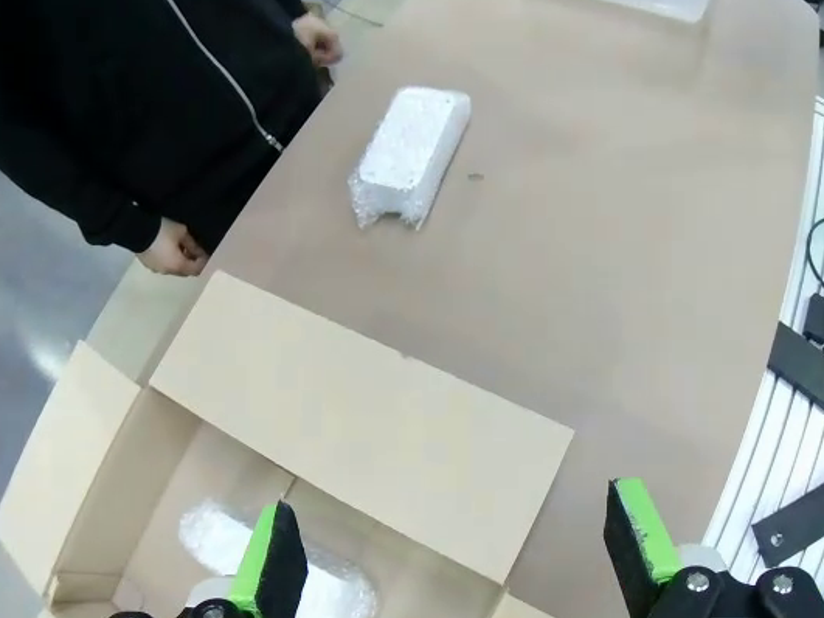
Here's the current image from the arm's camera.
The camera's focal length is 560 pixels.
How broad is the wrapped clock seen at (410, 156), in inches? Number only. 3.4
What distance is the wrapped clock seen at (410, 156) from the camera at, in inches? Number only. 22.0
